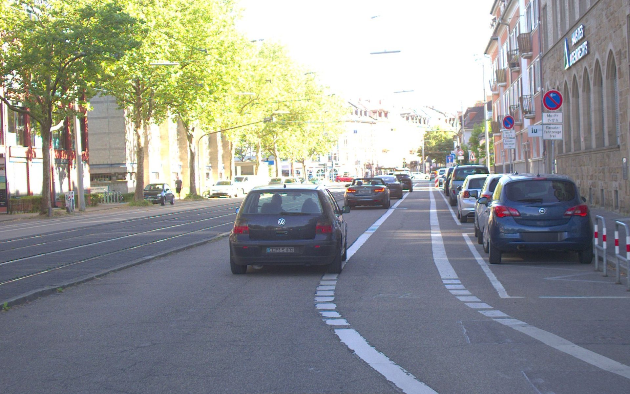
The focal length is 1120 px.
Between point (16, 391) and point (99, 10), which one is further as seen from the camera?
point (99, 10)

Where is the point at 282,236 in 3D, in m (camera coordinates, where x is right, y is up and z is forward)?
(-0.44, -0.62, 16.21)

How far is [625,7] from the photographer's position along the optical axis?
1252 inches

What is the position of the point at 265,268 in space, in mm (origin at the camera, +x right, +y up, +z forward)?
(-700, -1100, 16483)

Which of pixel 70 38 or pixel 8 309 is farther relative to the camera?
pixel 70 38

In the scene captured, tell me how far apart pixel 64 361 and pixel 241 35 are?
67.3m

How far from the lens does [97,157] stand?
252ft

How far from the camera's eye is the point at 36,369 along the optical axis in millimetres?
8850

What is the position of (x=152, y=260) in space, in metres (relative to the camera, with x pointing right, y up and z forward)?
(-2.78, -1.17, 19.53)

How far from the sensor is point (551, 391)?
25.8 ft

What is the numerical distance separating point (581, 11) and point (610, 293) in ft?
97.8

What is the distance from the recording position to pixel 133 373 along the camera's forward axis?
347 inches

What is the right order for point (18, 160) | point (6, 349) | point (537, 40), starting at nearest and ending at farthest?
point (6, 349) → point (537, 40) → point (18, 160)

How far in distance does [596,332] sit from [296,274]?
685 cm

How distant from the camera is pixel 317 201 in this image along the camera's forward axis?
647 inches

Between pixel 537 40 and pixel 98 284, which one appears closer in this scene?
pixel 98 284

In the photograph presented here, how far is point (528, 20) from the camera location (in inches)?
2526

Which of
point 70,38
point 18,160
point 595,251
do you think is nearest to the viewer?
point 595,251

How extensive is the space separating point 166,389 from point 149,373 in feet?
2.56

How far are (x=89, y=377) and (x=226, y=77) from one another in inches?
2495

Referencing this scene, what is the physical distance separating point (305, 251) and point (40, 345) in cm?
626

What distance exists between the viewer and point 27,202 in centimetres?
5873

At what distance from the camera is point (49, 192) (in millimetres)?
63395
